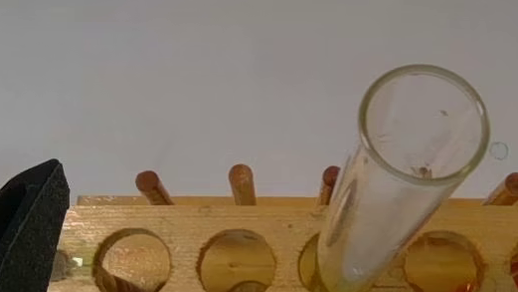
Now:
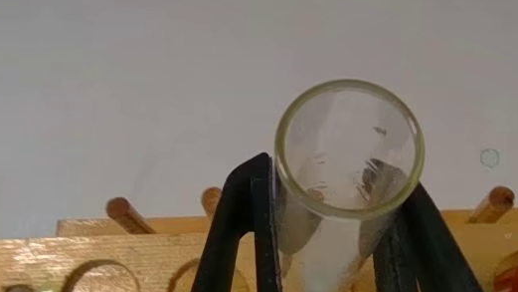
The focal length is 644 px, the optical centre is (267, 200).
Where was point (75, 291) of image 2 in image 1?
[104, 259]
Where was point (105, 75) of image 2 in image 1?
[125, 57]
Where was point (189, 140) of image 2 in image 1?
[206, 123]
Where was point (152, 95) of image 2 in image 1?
[171, 78]
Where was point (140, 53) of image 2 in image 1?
[160, 37]
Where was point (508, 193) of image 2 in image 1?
out of view
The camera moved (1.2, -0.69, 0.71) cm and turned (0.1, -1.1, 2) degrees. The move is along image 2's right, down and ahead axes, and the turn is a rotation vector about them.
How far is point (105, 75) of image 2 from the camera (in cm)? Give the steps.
Same point in image 1: (125, 57)
Lens distortion: small
Corrected for the turn = (125, 57) rotated by (-0.1, 1.1, -2) degrees = (133, 64)
Parallax in x = 133 - 105 = 28 px
Pixels from centre = 133 - 267 = -134 px
Depth = (focal length × move right - pixels from centre × move ahead) / parallax = (644 × 1.2 - (-134) × 0.71) / 28 = (772.8 - (-95.14)) / 28 = 867.94 / 28 = 31.0 cm
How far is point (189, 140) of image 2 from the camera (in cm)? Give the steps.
Same point in image 1: (206, 123)
Lens distortion: small
Corrected for the turn = (206, 123) rotated by (-0.1, 1.1, -2) degrees = (216, 126)
Parallax in x = 216 - 189 = 27 px
Pixels from centre = 216 - 267 = -51 px
Depth = (focal length × move right - pixels from centre × move ahead) / parallax = (644 × 1.2 - (-51) × 0.71) / 27 = (772.8 - (-36.21)) / 27 = 809.01 / 27 = 30.0 cm
